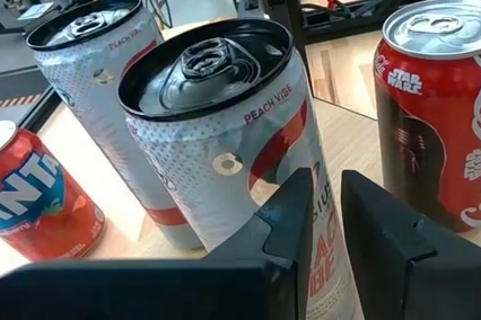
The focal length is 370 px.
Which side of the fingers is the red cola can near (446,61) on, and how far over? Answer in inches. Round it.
right 2 in

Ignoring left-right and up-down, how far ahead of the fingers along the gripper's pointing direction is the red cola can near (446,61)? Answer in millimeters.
50 mm

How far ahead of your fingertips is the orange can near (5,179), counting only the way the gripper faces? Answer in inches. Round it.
5 in

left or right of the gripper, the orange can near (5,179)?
left

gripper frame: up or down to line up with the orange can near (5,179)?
down

